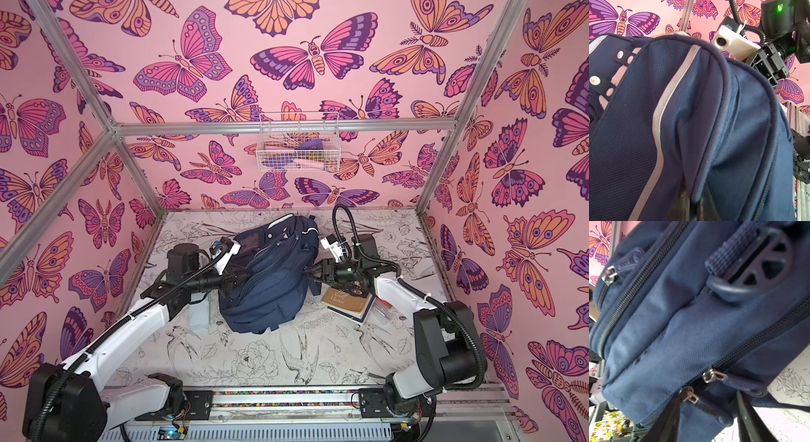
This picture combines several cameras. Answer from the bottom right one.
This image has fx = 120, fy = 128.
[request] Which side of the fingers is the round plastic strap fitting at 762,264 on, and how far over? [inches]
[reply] 1.2 inches to the right.
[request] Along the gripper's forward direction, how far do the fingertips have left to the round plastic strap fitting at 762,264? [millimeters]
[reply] 9 millimeters.
